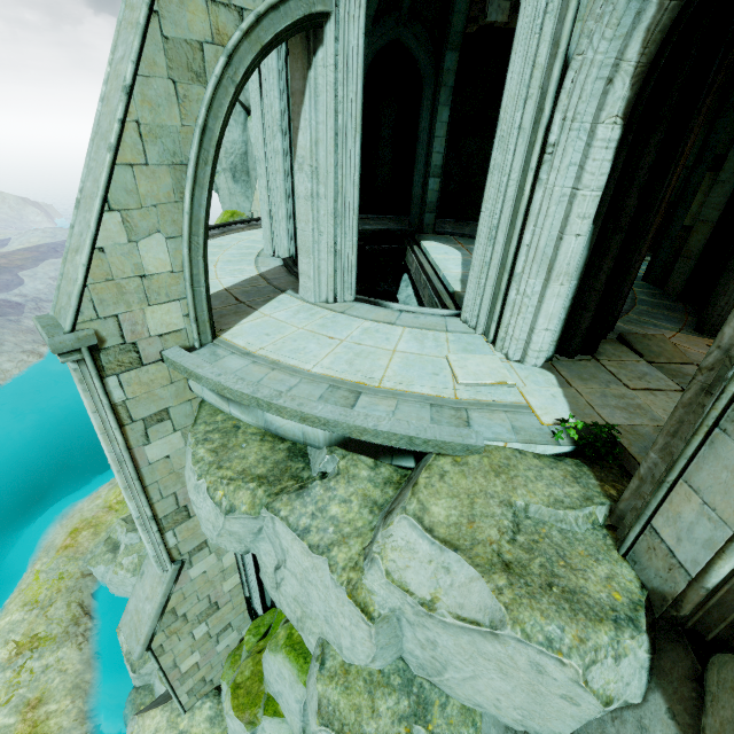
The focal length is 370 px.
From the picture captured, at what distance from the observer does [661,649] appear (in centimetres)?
256

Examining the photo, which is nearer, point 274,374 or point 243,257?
point 274,374

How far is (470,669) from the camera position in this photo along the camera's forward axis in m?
3.03

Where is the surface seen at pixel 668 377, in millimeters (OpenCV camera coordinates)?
(4406, 159, 5371)

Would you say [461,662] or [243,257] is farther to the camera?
[243,257]

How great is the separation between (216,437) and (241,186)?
14212 mm

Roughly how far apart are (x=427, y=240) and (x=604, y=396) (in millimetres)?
9767

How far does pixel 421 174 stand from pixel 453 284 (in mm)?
6671

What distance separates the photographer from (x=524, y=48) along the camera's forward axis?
4742 mm

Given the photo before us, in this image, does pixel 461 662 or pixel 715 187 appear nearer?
pixel 461 662

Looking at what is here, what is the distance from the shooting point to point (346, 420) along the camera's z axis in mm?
4082

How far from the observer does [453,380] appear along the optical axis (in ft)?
16.7

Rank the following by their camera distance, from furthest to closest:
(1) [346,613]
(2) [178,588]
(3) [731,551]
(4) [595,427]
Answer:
(2) [178,588], (4) [595,427], (1) [346,613], (3) [731,551]

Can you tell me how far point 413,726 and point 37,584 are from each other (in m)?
20.7

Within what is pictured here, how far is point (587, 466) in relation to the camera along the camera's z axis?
3875 mm

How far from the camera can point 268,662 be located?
6551 mm

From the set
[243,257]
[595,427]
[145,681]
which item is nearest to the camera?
[595,427]

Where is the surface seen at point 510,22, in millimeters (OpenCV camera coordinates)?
(4400, -10535, 11219)

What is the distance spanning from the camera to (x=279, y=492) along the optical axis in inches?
170

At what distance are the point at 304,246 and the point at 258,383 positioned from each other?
333 centimetres

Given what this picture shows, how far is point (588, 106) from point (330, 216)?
3921mm

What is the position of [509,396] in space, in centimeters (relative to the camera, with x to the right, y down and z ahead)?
(188, 38, 482)

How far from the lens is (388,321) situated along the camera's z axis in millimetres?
6695
